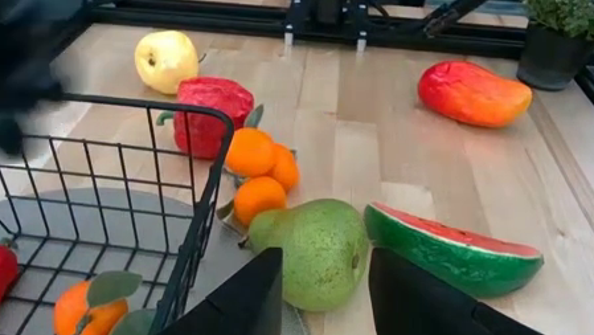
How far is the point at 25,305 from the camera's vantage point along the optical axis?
304 millimetres

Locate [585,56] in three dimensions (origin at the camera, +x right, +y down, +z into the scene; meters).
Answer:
(0.372, -0.143, 0.569)

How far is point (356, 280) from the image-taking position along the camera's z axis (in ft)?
0.98

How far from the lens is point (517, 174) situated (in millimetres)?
462

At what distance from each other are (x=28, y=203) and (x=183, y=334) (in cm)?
40.2

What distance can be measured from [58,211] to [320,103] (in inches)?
12.81

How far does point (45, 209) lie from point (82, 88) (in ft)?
0.75

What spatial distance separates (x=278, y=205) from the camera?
36.7 cm

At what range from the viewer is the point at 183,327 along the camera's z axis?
63 mm

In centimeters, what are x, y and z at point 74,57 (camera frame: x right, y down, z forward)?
(-32.4, -15.9, 62.3)

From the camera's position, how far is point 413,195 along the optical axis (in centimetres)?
42.7

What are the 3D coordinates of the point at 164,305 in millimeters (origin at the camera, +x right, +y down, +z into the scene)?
(-54, 56, 170)

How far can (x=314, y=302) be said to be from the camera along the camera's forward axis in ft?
0.94

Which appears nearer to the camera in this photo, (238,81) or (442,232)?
(442,232)

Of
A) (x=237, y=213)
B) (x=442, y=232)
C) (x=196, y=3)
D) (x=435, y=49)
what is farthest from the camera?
(x=196, y=3)

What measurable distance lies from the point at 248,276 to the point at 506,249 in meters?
0.30

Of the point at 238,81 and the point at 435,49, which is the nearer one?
the point at 238,81

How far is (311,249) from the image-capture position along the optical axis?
0.911 ft

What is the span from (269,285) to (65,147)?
45.2cm

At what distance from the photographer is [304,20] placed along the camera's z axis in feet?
2.32

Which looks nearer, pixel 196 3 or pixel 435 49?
pixel 435 49

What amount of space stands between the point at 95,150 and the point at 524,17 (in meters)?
0.74

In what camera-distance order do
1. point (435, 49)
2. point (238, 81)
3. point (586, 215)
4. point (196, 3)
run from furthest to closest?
point (196, 3)
point (435, 49)
point (238, 81)
point (586, 215)
